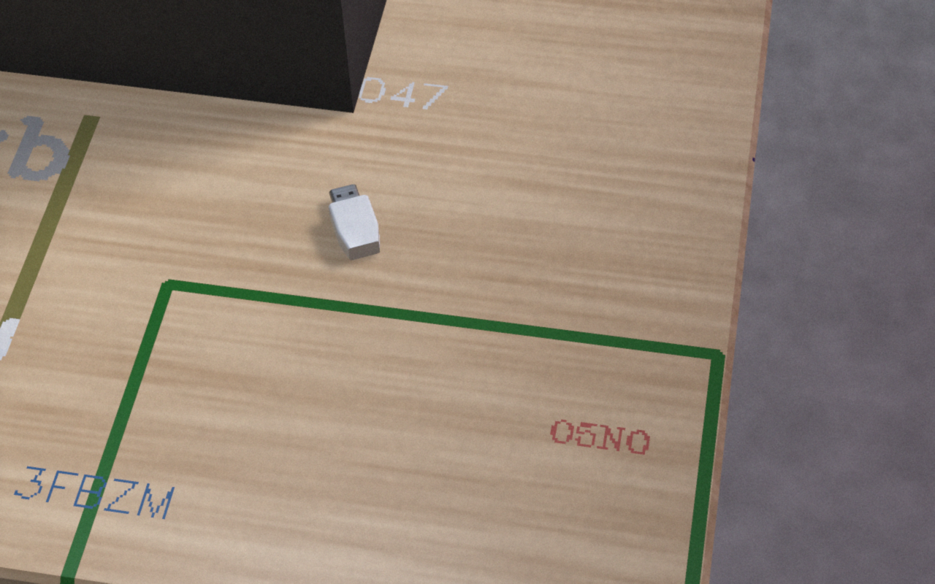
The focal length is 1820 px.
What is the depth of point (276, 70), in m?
0.543
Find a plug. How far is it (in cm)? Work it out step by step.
Position in the image: (353, 223)
Edges: (334, 228), (374, 215)
Size in pixels = √((374 − 334)² + (228 − 215)²) = 42 px
Actual size ≈ 1.2 cm
Distance from the camera = focal length × actual size ÷ size in pixels = 1820 × 1.2 ÷ 42 = 52.0 cm
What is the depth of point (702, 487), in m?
0.471
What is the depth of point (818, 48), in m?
1.643
